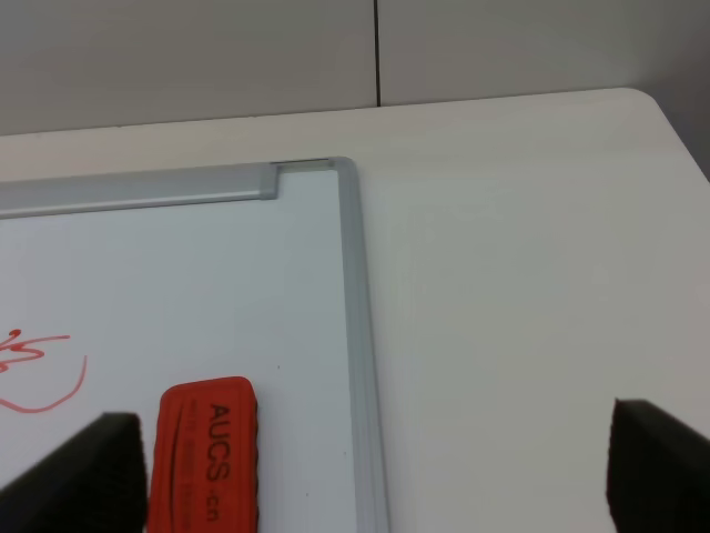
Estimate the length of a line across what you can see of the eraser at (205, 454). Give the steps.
Physical size ~ 5.8 cm
Opposite edges: (154, 454), (257, 454)
Size in the image = 257 - 154 = 103 px
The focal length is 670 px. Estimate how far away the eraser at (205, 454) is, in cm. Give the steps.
Distance from the camera = focal length * physical size / size in the image = 670 * 5.8 / 103 = 37.7 cm
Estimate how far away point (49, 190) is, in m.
0.575
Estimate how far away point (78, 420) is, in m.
0.430
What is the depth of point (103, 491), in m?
0.102
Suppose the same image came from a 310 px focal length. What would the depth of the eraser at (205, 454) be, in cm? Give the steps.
Distance from the camera = focal length * physical size / size in the image = 310 * 5.8 / 103 = 17.5 cm
